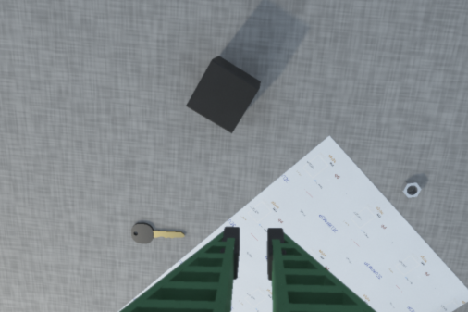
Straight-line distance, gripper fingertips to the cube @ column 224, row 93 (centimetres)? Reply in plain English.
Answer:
Approximately 12.5cm.
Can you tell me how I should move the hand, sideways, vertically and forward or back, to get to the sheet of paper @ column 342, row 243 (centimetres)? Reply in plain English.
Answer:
Approximately 7.9cm to the right, 9.3cm down and 14.7cm forward.
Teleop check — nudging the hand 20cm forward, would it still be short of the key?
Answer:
no
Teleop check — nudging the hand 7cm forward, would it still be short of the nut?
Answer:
yes
